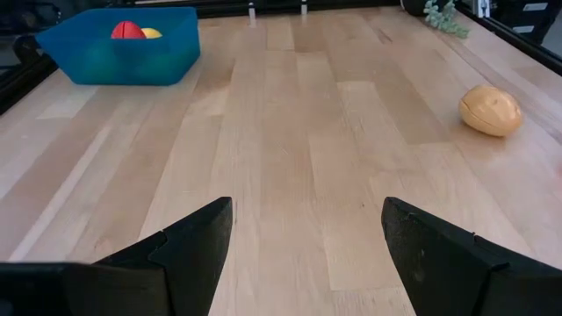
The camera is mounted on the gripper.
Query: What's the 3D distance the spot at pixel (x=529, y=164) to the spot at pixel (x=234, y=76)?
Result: 0.343 metres
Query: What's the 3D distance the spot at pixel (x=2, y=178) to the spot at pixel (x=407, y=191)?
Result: 0.373 metres
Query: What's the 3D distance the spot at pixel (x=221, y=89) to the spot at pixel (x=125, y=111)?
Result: 0.121 metres
